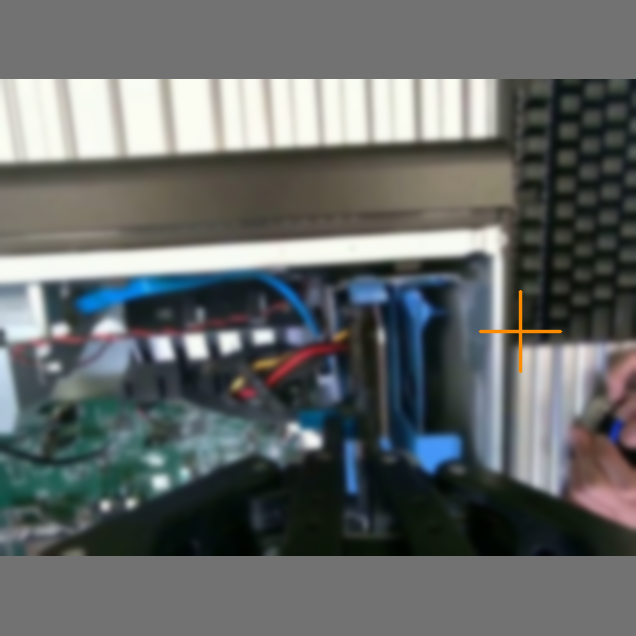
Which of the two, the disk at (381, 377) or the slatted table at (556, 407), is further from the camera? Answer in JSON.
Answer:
{"result": "slatted table"}
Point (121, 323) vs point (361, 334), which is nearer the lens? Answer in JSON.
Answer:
{"result": "point (361, 334)"}
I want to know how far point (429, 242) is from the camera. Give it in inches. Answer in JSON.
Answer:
{"result_in": 6.3}
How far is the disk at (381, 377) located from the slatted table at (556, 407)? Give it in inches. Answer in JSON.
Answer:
{"result_in": 10.3}
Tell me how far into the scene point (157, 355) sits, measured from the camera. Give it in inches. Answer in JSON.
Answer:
{"result_in": 9.4}
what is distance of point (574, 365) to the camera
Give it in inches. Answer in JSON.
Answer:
{"result_in": 13.9}
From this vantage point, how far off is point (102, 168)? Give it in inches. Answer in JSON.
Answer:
{"result_in": 6.1}
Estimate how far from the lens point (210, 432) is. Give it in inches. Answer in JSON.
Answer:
{"result_in": 12.9}
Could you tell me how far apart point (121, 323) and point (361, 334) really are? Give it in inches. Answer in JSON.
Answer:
{"result_in": 5.7}
